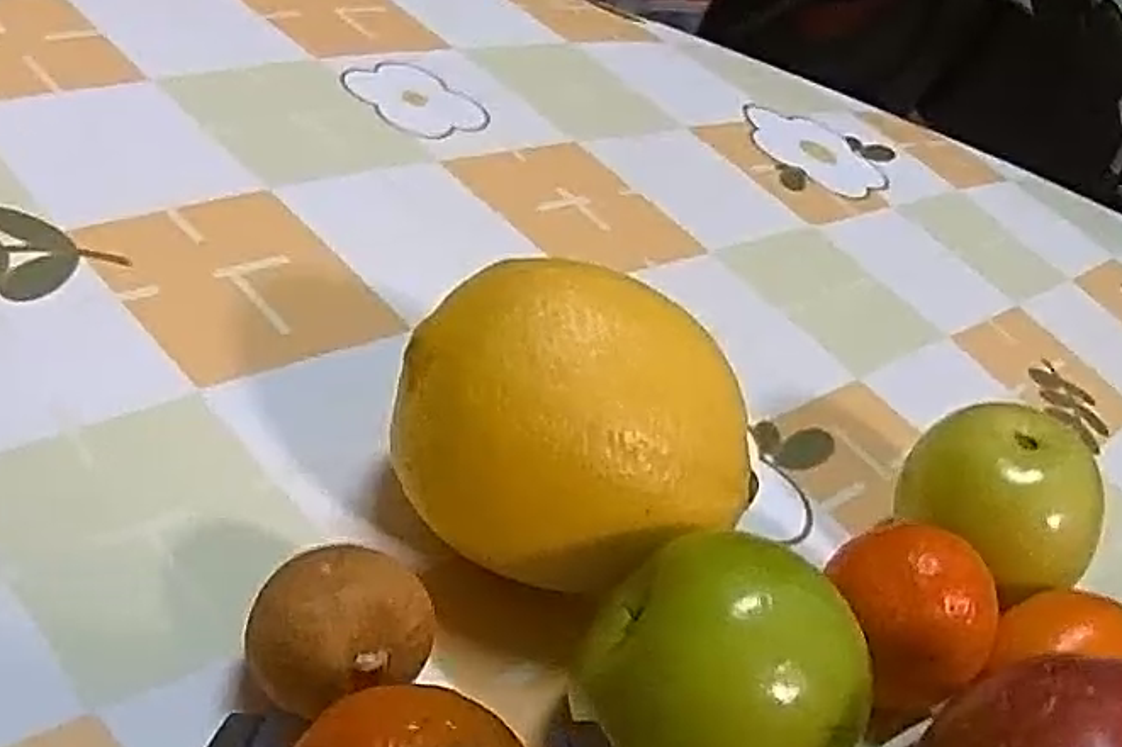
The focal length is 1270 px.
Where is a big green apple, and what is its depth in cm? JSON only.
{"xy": [723, 664], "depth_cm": 18.2}
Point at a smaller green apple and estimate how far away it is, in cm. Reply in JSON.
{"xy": [1004, 494], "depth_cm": 24.3}
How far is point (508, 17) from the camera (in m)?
0.431
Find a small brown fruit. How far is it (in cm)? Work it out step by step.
Position in the image: (342, 630)
Opposite edges: (244, 659), (428, 590)
Span in pixels = √((428 − 244)² + (659 − 590)²) = 197 px
Real span ≈ 3.0 cm
Distance from the camera = focal length × real span / span in pixels = 1270 × 3.0 / 197 = 19.3 cm
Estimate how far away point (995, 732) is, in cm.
16.5
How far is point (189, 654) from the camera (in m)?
0.202
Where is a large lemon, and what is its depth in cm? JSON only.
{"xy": [571, 423], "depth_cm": 20.2}
